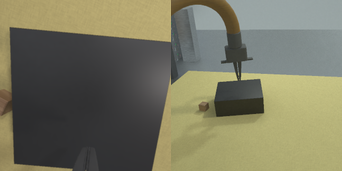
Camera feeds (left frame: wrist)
Find how much deeper point column 153, row 6 is than the box at column 87, row 98 in this image. Give it in m. Roughly is fine.
0.04 m.
Kindly provide the distance between point column 69, row 163 and the box at column 87, row 98. Give it in m. Roughly is fine.
0.10 m.
how far is it point column 32, row 38 to point column 11, row 146
Give it in m. Roughly is fine.
0.24 m.
Given 0.06 m, is point column 162, row 55 nearer the camera than that? (Y/N)
N.
